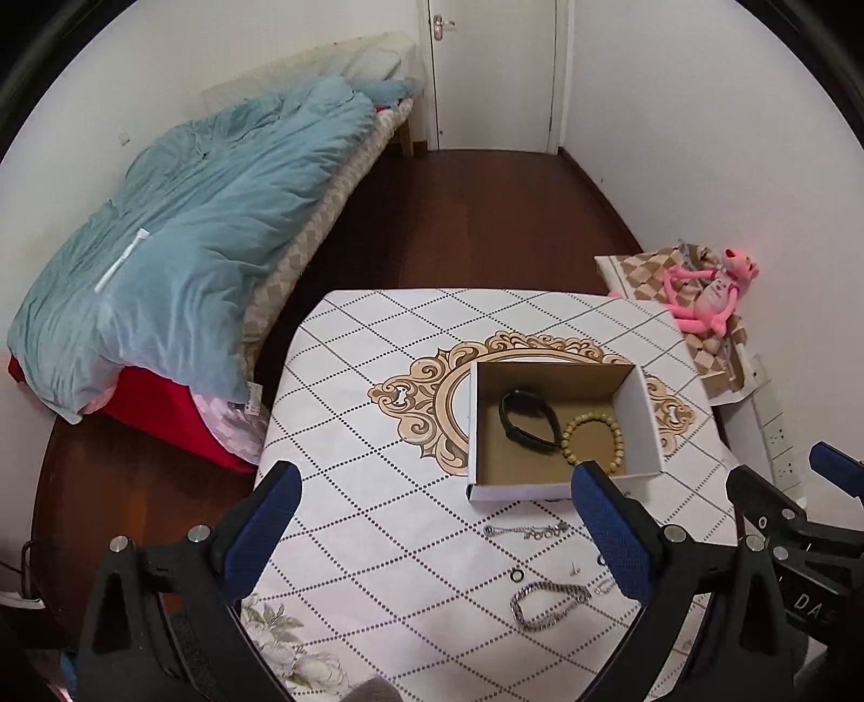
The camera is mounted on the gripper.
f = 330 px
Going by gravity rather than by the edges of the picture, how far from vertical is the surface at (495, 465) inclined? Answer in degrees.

88 deg

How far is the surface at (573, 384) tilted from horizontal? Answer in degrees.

86 deg

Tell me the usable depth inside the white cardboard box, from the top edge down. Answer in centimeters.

7 cm

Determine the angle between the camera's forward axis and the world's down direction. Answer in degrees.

38 deg

